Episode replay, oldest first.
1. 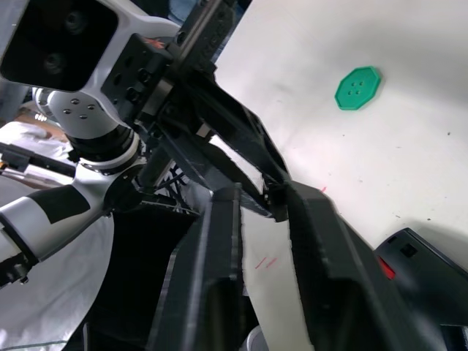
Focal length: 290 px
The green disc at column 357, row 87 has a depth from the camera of 27.2 cm.
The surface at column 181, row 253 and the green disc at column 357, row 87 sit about 26.4 cm from each other.
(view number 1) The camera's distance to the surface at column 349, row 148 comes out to 26.2 cm.
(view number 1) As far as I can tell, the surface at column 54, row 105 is 22.0 cm from the camera.
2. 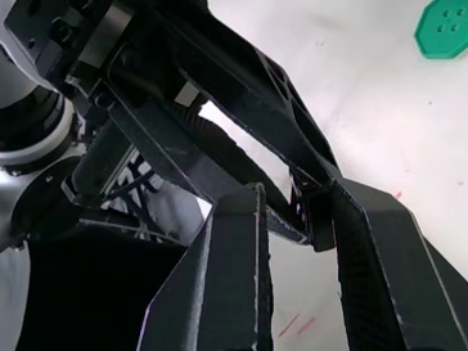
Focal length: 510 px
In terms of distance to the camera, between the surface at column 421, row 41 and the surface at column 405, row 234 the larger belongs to the surface at column 421, row 41.
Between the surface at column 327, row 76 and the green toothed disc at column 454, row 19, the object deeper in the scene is the surface at column 327, row 76.
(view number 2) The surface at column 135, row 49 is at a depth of 12.9 cm.
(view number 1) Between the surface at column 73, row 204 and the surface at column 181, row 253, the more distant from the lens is the surface at column 73, row 204.
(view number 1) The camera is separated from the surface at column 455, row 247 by 17.2 cm.
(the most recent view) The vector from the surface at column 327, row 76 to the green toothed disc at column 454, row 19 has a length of 10.3 cm.
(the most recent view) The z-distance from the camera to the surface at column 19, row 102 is 26.9 cm.
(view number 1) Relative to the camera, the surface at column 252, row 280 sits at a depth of 30.4 cm.
